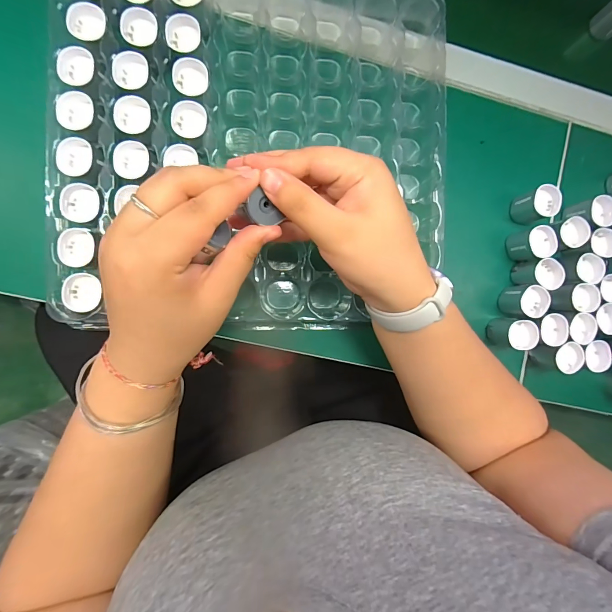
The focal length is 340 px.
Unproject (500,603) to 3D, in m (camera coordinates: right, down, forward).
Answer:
(0.086, 0.131, 0.153)

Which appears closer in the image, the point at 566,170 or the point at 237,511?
the point at 237,511

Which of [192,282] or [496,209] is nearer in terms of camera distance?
[192,282]

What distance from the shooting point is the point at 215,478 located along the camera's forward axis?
0.841 ft

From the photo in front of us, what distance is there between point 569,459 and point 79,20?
51.0cm

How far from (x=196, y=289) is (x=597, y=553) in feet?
0.848

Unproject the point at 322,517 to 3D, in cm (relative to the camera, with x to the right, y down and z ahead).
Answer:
(1.1, 12.3, 20.5)

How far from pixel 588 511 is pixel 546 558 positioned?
0.059m

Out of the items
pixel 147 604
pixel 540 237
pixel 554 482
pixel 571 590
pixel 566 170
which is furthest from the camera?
pixel 566 170

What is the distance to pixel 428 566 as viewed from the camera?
0.172 metres

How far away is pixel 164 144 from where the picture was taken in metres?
0.279

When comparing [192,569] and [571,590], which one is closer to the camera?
[571,590]

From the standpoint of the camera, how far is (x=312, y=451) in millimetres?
246

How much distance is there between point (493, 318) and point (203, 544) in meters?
0.311

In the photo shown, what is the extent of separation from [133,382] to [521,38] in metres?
1.344

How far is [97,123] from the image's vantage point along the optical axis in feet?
0.897

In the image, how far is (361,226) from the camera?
0.195 metres

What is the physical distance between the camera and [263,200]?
0.197 meters

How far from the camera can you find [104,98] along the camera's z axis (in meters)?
0.273

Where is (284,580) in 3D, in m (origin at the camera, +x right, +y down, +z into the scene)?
(-0.010, 0.139, 0.181)

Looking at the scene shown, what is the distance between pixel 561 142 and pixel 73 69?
0.470 m

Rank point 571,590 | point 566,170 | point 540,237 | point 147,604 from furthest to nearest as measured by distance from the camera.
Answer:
point 566,170 → point 540,237 → point 147,604 → point 571,590

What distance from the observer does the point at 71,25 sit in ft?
0.893
